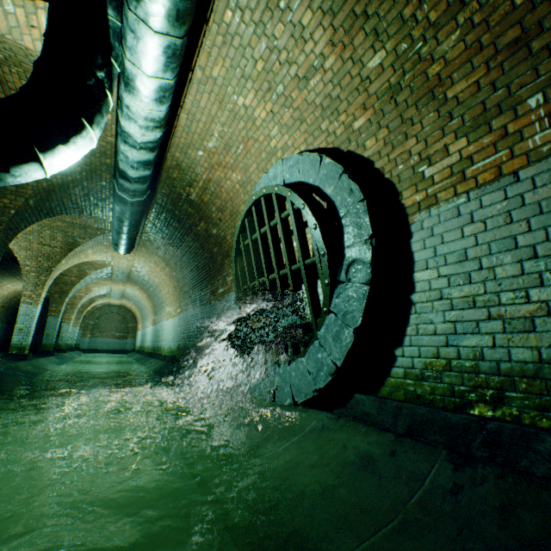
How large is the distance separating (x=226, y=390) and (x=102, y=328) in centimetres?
2774

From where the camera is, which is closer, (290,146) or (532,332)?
(532,332)

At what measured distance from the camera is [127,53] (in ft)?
9.20

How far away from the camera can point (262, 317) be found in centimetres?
459

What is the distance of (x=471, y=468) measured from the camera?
1.68 m

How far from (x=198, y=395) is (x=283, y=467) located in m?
3.33

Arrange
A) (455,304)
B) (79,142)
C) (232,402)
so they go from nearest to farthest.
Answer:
(455,304), (79,142), (232,402)

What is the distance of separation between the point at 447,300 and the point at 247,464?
85.1 inches

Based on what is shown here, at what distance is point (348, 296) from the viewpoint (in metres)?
2.75

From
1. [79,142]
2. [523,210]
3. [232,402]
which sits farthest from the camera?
[232,402]

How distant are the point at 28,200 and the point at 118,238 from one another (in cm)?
215

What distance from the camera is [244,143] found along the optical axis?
4.57 meters

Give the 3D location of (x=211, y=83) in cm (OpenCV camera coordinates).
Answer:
(-93, -278, 398)

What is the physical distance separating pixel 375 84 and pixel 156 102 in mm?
2504

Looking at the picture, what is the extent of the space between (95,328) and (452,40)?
3189 cm

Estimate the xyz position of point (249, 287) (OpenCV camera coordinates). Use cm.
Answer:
(-44, 21, 463)

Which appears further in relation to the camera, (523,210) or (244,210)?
(244,210)

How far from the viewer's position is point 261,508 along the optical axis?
174 centimetres

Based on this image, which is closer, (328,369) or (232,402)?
(328,369)

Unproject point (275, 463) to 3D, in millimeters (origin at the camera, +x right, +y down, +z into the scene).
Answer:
(-4, 1590, 2328)

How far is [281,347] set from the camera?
157 inches

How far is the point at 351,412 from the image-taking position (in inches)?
107

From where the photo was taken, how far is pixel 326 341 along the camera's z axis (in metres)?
2.92
